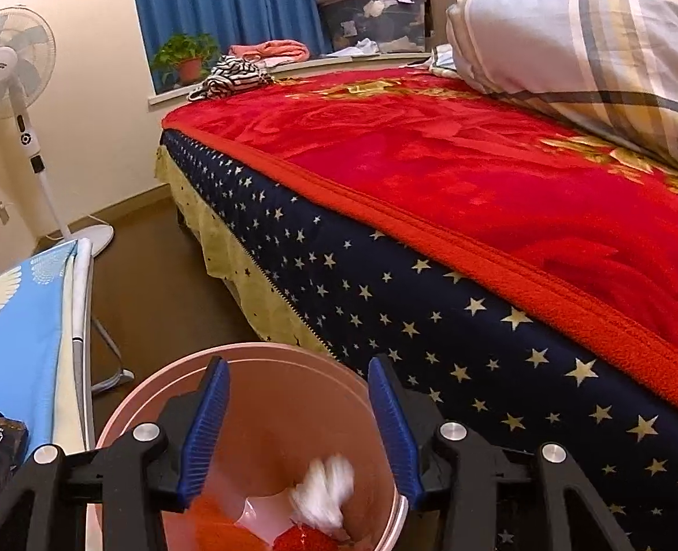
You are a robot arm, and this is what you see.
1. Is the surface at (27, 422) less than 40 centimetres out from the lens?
yes
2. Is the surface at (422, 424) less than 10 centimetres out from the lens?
yes
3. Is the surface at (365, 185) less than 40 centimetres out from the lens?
yes
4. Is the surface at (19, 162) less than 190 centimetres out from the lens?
yes
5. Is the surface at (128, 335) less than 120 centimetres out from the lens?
yes
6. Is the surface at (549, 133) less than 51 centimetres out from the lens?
yes
